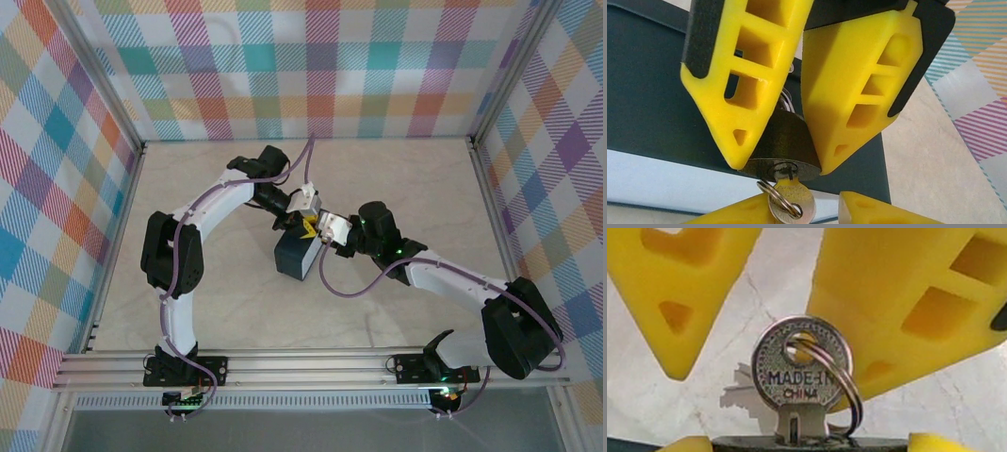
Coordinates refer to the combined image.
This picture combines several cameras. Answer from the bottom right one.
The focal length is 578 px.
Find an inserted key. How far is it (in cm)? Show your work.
Position in the image: (800, 372)
Edges: (777, 434), (818, 320)
Size in pixels = sqrt((818 - 777)^2 + (434 - 320)^2) = 121 px
Actual size ≈ 1.9 cm
Distance from the camera = focal length * actual size / size in pixels = 578 * 1.9 / 121 = 9.1 cm
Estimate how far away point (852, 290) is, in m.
0.10
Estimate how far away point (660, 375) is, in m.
0.26
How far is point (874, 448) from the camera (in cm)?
8.4
